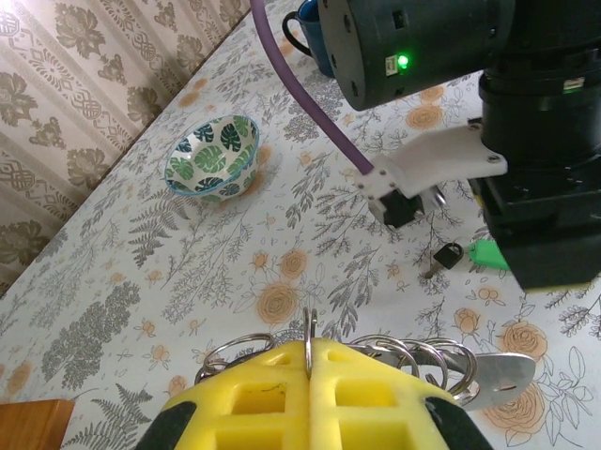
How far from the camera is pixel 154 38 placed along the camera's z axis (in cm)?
61.0

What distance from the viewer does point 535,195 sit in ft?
0.552

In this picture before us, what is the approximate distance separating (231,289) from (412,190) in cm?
22.9

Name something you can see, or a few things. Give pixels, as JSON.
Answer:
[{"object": "keyring", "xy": [387, 350]}]

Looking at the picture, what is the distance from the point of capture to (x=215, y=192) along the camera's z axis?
1.279 feet

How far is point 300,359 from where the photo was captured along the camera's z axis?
0.262 ft

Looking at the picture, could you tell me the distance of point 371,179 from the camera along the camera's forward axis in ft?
0.650

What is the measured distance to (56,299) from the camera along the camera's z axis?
0.451 meters

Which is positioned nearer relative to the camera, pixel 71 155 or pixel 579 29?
pixel 579 29

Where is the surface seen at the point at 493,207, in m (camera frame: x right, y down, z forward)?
(0.099, -0.009, 0.190)

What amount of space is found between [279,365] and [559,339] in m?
0.252

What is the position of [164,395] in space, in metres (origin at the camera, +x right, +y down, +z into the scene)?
(-0.125, 0.153, 0.327)

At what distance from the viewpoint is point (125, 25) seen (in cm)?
56.7

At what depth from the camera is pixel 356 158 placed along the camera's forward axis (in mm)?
192

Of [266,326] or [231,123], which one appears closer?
[266,326]

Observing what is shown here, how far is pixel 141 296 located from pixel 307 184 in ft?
0.734

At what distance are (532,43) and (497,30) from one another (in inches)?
0.99

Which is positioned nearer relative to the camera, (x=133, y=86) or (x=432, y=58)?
(x=432, y=58)
